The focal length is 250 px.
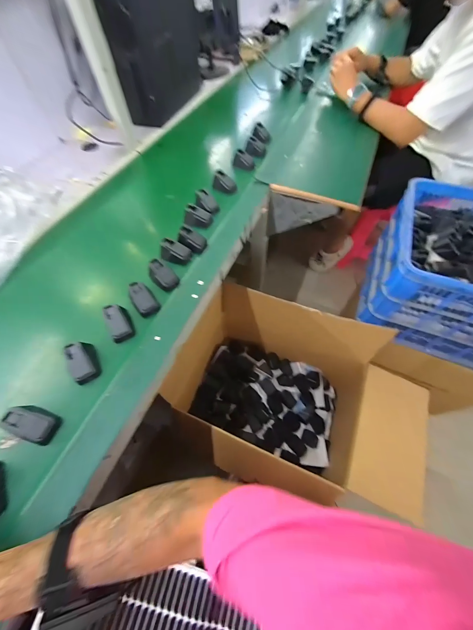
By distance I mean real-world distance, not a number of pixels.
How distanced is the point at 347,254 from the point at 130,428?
52.46 inches

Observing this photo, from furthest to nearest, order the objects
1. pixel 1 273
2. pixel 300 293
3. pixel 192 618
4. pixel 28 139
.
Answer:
1. pixel 300 293
2. pixel 28 139
3. pixel 1 273
4. pixel 192 618

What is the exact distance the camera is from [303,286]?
1373 millimetres

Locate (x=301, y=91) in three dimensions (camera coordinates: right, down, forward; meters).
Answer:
(0.278, -0.951, 1.043)

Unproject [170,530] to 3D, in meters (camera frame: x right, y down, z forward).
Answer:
(-0.063, 0.205, 0.233)

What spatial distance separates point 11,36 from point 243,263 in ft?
2.894

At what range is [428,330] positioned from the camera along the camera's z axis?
2.286ft

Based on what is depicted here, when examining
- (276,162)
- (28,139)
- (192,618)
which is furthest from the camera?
(276,162)

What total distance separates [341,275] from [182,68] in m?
1.174

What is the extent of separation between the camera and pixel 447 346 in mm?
703

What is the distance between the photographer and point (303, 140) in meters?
1.031

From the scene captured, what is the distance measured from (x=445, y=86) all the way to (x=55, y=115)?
1.219 metres

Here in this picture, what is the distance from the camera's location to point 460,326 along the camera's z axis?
64.8 centimetres

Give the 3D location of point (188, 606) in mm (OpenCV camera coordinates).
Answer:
(-60, 365, 307)

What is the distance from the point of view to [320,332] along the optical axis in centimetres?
70.4

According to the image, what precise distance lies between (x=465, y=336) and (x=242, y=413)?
69.2 centimetres

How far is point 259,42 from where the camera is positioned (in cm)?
128.1

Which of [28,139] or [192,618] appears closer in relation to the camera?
[192,618]

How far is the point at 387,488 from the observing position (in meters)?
0.569

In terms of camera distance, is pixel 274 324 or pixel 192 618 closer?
pixel 192 618

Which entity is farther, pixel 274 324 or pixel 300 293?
pixel 300 293

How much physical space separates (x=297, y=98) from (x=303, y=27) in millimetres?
1496

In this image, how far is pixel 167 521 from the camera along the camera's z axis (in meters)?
0.236
